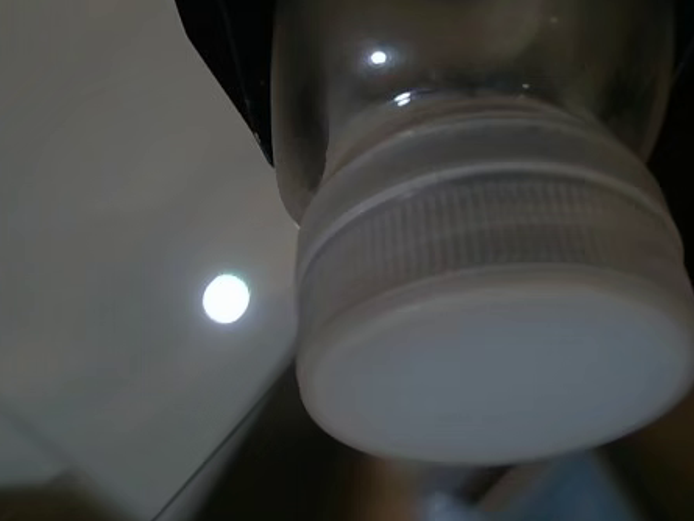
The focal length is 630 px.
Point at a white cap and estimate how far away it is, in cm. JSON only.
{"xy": [498, 308], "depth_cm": 5.7}
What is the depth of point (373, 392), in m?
0.065
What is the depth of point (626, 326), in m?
0.060
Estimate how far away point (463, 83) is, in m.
0.065
